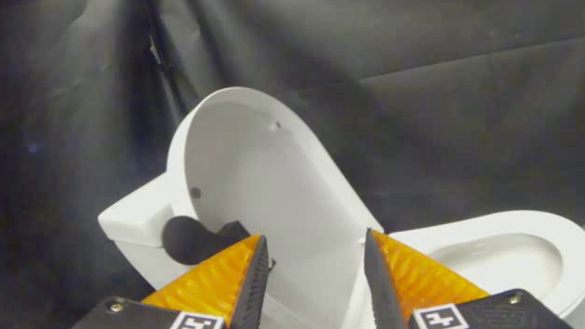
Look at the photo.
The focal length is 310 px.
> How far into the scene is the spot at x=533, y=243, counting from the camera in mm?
388 millimeters.
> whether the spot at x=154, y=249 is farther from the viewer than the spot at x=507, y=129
no
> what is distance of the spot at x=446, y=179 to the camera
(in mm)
Around 736 millimeters.
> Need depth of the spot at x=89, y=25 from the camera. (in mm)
Around 496 millimeters.
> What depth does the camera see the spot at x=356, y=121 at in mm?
Somewhere near 757 millimeters.
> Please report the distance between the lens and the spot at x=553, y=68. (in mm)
About 495 millimeters.
